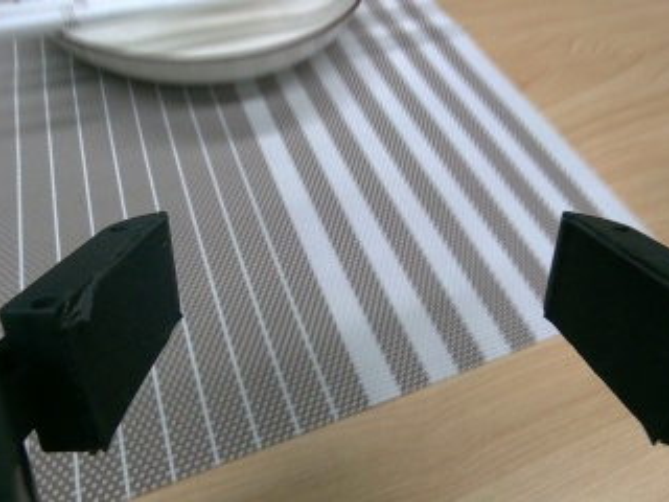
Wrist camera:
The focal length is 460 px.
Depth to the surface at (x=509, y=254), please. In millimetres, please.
191 mm
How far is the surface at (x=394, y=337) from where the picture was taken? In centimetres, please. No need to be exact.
16 cm
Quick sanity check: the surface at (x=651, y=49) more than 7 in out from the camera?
yes
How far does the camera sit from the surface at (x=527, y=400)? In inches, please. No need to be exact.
6 in
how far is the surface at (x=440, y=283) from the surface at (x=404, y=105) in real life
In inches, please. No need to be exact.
4 in
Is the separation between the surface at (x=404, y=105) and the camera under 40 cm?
yes
